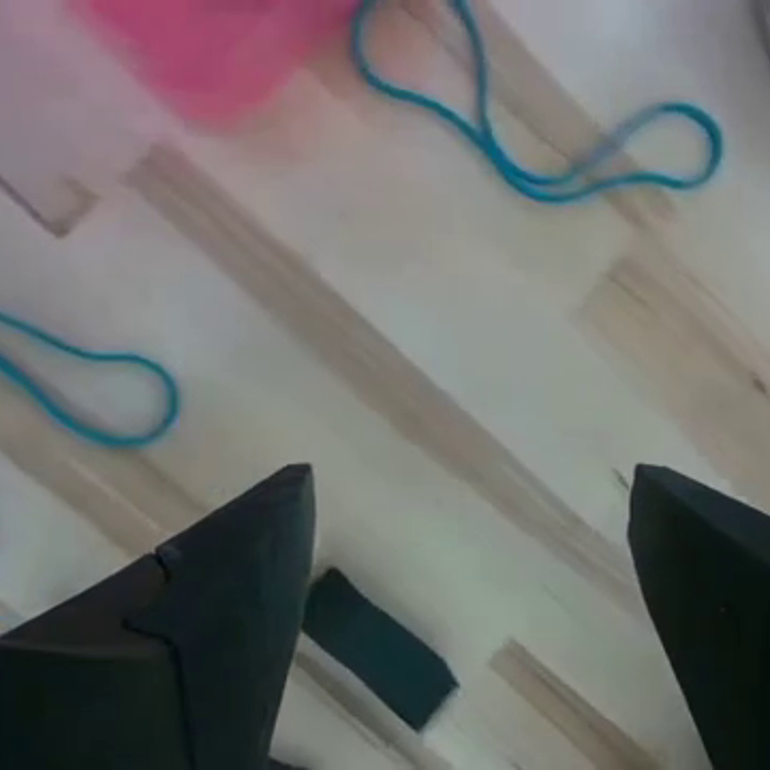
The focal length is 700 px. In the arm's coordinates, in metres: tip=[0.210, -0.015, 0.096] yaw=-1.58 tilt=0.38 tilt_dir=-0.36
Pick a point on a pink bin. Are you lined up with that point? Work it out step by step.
Pink bin: pixel (212, 52)
Spot straight below the gripper: (405, 440)
Gap right in the image: about -0.059 m
Gap up in the image: about 0.117 m
Image right, in the arm's axes = (cos(yaw), sin(yaw)) = (cos(-1.58), sin(-1.58)) = (-0.009, -1.000)
Image up, in the arm's axes = (-sin(yaw), cos(yaw)) = (1.000, -0.009)
Move = gap right * image right + gap up * image up = -0.059 * (-0.009, -1.000) + 0.117 * (1.000, -0.009) = (0.118, 0.058) m
Target = tip + move = (0.210, -0.015) + (0.118, 0.058) = (0.328, 0.043) m
Distance to move = sqrt(0.118^2 + 0.058^2) = 0.131 m
Lined up (within 0.02 m)? 0.131 >= 0.02, so no
